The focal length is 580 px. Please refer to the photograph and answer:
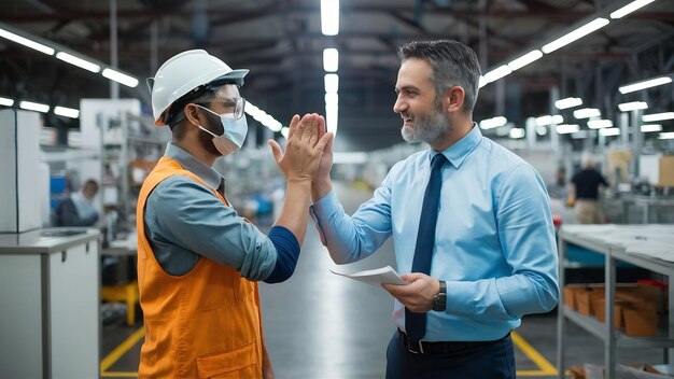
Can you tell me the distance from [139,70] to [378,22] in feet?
23.2

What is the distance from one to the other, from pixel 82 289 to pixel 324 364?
2364 mm

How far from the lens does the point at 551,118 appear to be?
14.5m

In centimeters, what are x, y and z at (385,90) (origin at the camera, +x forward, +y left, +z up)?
(2628, -222, 447)

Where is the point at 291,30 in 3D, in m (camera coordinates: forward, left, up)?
(16.78, 1.33, 4.60)

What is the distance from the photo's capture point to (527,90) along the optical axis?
23625mm

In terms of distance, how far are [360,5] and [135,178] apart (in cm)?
815

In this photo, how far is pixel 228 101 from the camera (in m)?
1.95

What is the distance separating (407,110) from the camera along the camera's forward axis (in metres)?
1.99

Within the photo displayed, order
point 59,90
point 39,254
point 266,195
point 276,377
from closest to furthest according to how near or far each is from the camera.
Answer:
point 39,254 < point 276,377 < point 59,90 < point 266,195

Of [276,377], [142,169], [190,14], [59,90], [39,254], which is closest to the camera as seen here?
[39,254]

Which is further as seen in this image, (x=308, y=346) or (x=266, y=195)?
(x=266, y=195)

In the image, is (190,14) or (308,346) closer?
(308,346)

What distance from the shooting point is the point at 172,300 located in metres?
1.71

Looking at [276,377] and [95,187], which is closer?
[276,377]

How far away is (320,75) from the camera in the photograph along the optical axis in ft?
76.4

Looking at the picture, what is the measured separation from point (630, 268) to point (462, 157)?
17.2 feet

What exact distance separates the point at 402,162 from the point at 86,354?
2.39m

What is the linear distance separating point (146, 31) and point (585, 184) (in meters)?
11.1

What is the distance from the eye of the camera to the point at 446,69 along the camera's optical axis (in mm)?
1936

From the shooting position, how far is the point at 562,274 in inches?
181

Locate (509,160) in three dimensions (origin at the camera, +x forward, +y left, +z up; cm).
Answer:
(191, -57, 9)

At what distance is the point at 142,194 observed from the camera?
1766mm
